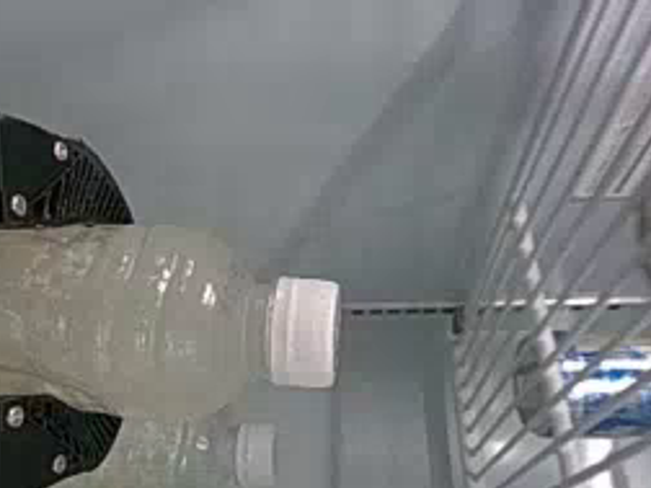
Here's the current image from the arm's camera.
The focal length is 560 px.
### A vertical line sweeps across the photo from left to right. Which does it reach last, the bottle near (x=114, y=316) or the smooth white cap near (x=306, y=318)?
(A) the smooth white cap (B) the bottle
A

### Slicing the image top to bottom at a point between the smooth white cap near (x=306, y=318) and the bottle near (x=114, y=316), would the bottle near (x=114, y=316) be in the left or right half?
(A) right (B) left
B

